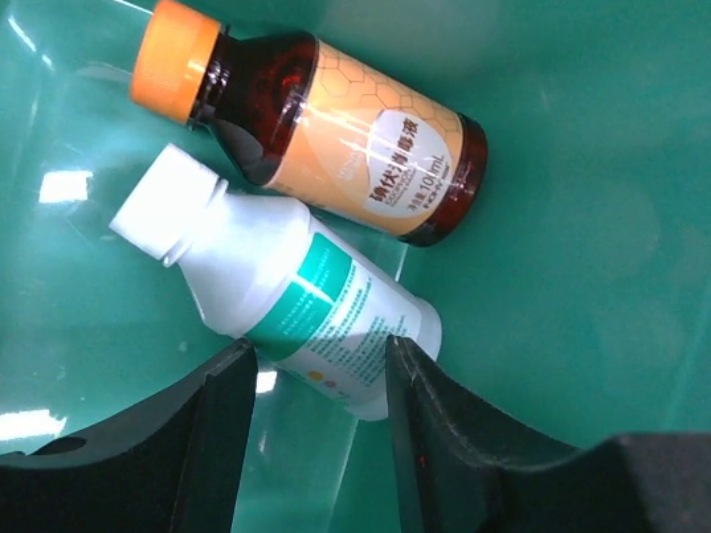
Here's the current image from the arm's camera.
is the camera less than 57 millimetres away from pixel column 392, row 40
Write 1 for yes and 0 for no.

0

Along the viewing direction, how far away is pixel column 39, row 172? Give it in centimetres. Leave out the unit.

15.1

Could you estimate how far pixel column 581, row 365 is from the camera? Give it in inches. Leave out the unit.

4.7

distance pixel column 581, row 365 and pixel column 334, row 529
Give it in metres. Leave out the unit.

0.130

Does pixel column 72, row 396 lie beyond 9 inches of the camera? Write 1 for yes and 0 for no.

0

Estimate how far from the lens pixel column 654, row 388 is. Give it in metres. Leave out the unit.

0.103

